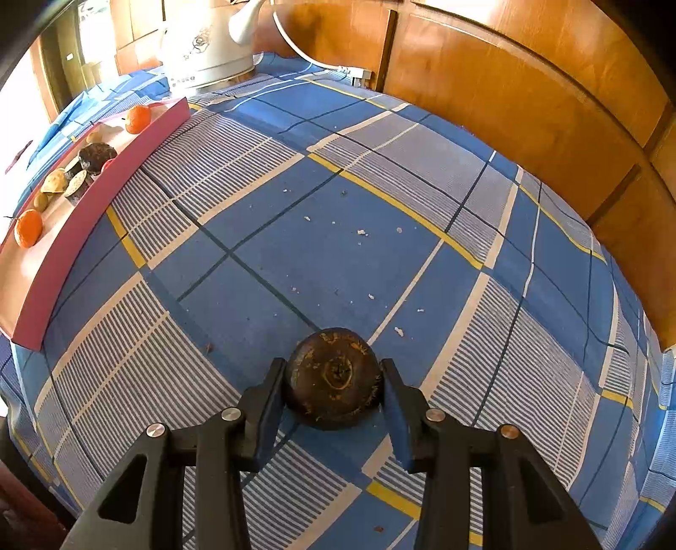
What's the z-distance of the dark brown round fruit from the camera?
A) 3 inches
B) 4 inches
B
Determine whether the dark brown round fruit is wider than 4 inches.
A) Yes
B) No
B
